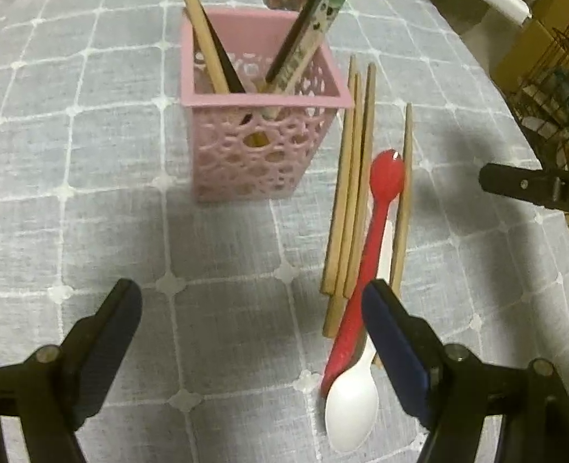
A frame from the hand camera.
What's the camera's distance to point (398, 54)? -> about 325 mm
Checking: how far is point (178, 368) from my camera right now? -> about 175 mm
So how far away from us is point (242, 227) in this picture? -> about 215 mm
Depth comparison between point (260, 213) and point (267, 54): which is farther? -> point (260, 213)
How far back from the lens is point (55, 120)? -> about 203 mm
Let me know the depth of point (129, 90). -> about 228 mm
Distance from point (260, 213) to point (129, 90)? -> about 143 mm
